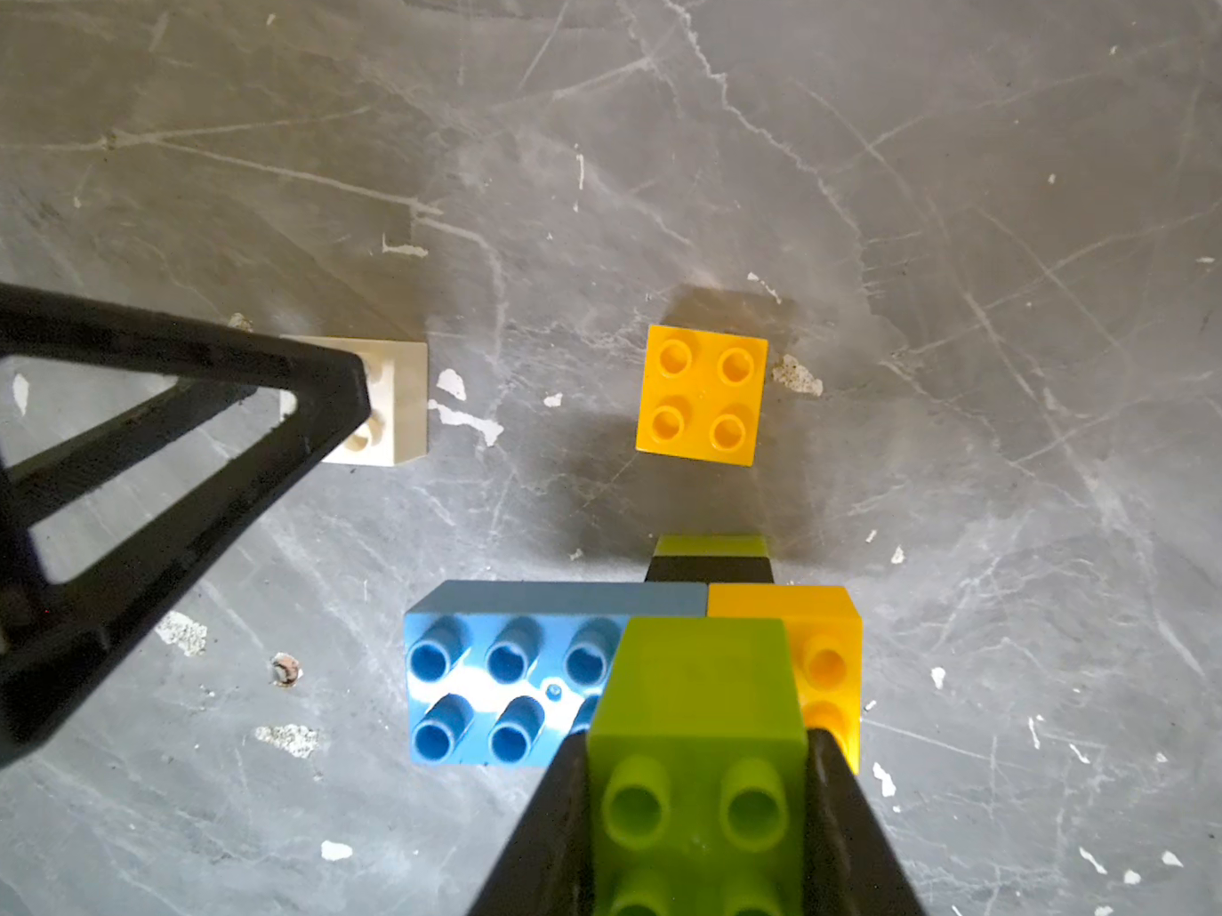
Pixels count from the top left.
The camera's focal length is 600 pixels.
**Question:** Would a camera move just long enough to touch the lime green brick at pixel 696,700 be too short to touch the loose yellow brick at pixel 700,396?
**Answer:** Yes.

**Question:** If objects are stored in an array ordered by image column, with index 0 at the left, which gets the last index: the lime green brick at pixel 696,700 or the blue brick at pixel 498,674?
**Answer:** The lime green brick.

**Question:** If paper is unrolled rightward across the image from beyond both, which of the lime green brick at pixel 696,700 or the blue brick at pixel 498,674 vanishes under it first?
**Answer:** The blue brick.

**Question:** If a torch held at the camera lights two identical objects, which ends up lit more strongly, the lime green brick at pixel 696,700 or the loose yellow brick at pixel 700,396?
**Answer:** The lime green brick.

